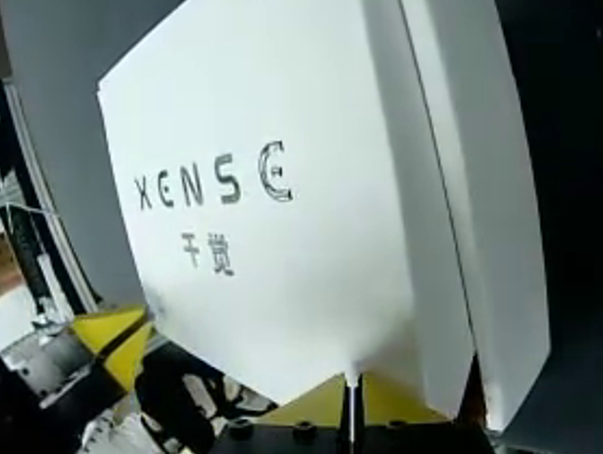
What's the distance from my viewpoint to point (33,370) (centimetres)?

The z-distance from the camera to point (33,370) is 20.2 centimeters.

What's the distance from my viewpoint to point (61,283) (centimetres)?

The z-distance from the camera to point (61,283) is 122.0 centimeters.

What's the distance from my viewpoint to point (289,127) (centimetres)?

The z-distance from the camera to point (289,127) is 10.0 centimeters.

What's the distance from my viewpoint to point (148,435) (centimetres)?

The z-distance from the camera to point (148,435) is 222.0 centimeters.

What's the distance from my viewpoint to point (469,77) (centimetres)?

The z-distance from the camera to point (469,77) is 8.7 centimeters.

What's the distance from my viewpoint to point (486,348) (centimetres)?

The z-distance from the camera to point (486,348) is 9.8 centimeters.

